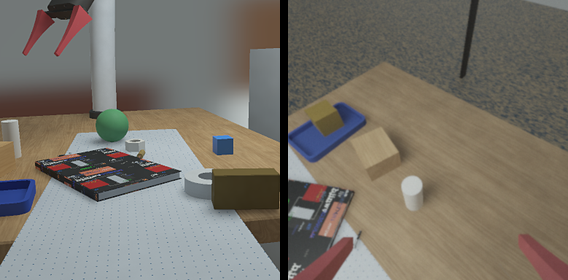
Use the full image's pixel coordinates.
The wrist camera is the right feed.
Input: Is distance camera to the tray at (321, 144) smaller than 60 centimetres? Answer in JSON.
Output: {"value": true}
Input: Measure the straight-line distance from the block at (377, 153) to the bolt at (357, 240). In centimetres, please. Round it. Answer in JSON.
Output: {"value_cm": 13}
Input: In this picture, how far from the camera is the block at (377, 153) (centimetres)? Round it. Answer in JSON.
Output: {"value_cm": 32}
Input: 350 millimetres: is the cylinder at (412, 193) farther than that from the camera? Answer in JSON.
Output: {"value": false}
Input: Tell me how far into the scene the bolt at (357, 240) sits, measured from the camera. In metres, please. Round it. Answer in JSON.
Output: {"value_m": 0.28}
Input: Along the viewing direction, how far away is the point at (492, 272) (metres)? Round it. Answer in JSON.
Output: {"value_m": 0.26}
